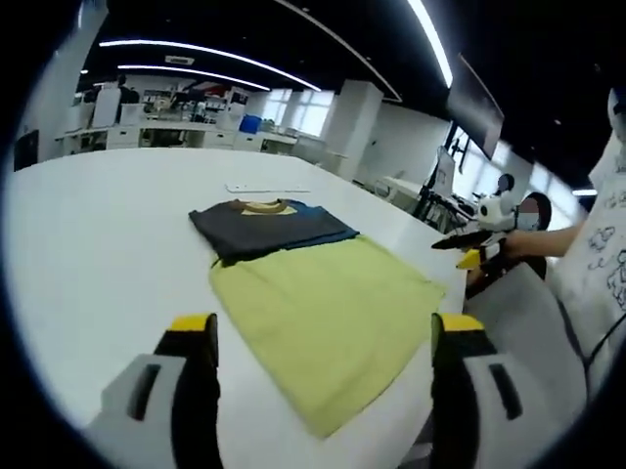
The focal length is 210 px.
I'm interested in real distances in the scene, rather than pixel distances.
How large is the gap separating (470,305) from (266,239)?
17.23 inches

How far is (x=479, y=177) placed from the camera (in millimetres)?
3724

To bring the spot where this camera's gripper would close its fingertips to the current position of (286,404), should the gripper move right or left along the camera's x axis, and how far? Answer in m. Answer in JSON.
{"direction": "left", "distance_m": 0.028}

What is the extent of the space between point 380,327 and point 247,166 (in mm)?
747

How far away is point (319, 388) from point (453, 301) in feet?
1.131

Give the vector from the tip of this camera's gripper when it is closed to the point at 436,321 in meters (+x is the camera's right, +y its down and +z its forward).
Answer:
(0.064, -0.001, -0.034)

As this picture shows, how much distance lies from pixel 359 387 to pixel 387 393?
1.34 inches

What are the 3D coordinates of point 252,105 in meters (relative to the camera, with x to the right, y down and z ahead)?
(-2.524, -4.552, 6.201)

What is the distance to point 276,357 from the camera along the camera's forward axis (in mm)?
167

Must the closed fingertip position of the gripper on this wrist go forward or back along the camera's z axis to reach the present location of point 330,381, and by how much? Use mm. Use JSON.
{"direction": "forward", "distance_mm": 34}

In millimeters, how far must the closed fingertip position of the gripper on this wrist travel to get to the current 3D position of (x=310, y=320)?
114

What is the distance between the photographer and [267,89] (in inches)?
233.63

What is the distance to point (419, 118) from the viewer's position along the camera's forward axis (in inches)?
173.11

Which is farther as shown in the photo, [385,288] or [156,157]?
[156,157]

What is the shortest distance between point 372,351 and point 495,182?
211.30 inches

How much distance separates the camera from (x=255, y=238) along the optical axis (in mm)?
319

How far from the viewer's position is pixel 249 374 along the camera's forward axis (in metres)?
0.142

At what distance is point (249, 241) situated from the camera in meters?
0.305

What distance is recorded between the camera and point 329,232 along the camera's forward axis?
43.5cm

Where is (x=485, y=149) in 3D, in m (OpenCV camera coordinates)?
(0.972, -0.477, 0.868)

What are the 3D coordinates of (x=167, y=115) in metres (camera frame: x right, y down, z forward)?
(-2.534, -1.876, 2.267)

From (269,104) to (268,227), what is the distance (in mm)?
7645

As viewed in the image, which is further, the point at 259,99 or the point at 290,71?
the point at 259,99

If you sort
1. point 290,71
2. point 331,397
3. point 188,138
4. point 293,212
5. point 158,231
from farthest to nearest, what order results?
point 290,71 → point 188,138 → point 293,212 → point 158,231 → point 331,397

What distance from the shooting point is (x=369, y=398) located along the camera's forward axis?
0.148 metres

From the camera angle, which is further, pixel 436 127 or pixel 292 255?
pixel 436 127

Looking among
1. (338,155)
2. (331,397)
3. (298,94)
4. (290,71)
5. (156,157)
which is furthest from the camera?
(298,94)
